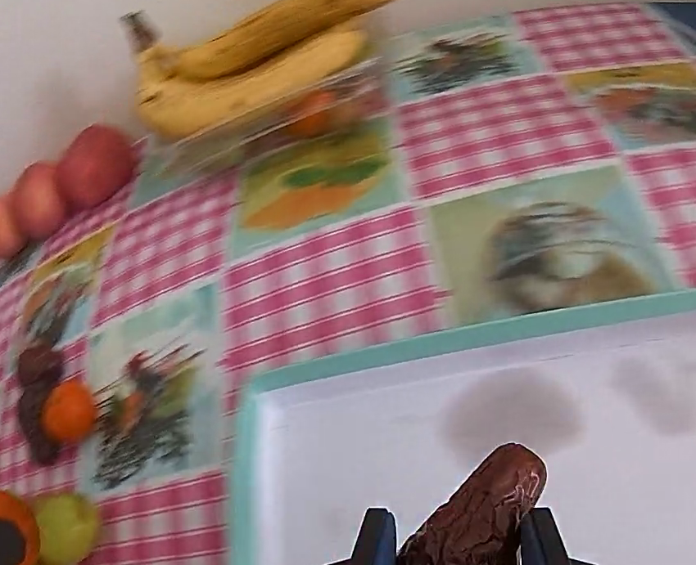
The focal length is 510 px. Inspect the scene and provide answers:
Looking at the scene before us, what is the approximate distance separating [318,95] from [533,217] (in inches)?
6.40

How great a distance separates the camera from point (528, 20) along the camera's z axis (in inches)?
15.60

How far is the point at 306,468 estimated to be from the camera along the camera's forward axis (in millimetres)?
218

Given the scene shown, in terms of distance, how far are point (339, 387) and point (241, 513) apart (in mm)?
73

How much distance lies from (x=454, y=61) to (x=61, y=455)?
0.41 meters

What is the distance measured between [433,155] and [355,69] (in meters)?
0.08

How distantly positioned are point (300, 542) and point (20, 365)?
0.26 meters

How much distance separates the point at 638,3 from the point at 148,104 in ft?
1.44

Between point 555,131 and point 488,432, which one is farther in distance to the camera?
point 555,131

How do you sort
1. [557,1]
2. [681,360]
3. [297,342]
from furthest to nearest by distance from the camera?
1. [557,1]
2. [297,342]
3. [681,360]

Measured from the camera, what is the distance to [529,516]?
99 millimetres

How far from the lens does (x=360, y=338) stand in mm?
254

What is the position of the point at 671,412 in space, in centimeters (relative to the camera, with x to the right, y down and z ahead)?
(13.5, 5.0, 17.4)

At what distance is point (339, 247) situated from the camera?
0.940ft

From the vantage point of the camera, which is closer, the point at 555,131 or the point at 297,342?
the point at 297,342

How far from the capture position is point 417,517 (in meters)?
0.19

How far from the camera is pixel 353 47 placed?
333 mm

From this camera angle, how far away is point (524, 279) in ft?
0.78

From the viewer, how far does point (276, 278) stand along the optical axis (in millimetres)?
292

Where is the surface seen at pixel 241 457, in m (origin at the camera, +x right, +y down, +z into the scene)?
(-0.048, 0.073, 0.205)

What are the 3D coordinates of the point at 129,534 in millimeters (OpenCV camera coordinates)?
(-129, 129, 236)

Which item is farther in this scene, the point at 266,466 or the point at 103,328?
the point at 103,328

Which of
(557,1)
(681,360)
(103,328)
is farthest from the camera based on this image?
(557,1)
